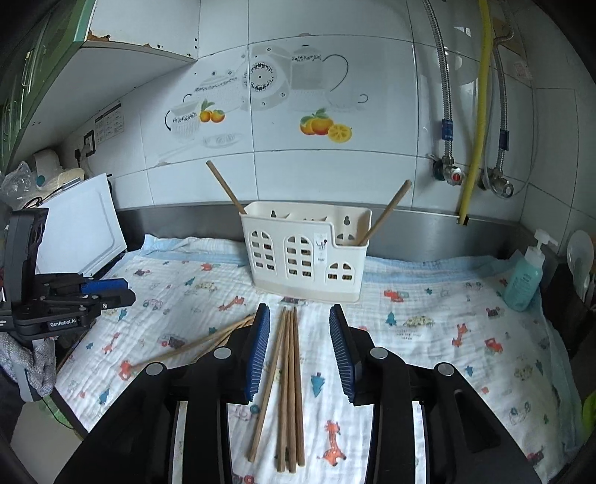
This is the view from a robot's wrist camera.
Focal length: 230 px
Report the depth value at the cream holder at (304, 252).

About 33.3 centimetres.

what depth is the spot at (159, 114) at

Depth: 41.8 centimetres.

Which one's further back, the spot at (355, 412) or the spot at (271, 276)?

Probably the spot at (271, 276).

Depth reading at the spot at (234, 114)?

Estimated at 40.3 centimetres.

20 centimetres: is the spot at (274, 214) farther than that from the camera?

Yes.

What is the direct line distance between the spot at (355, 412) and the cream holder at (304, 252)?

About 22.6 centimetres.

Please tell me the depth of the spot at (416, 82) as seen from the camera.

The camera is 30.1 centimetres from the spot at (416, 82).

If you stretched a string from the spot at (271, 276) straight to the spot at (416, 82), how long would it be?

The distance is about 46.2 centimetres.

